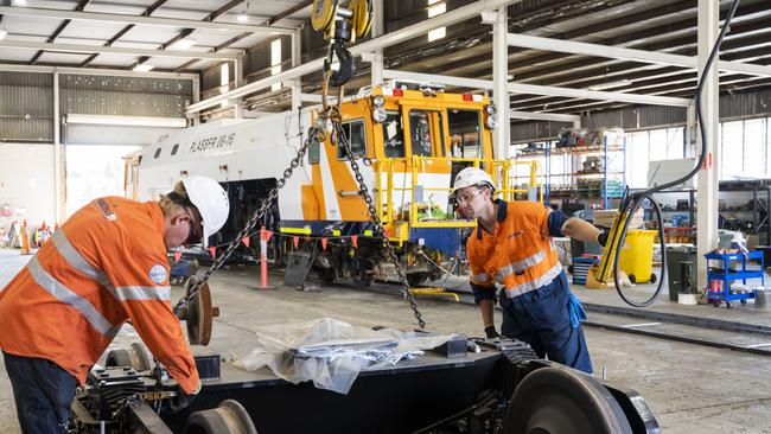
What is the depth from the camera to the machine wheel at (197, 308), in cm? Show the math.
Edge pixels: (207, 283), (190, 344)
Actual span across the line of sight ≈ 34.5 cm
Span in the image = √((207 - 190)² + (344 - 283)²) = 63 px
Focal length ≈ 790 px
Depth = focal length · actual span / span in the image = 790 · 34.5 / 63 = 432.6 cm
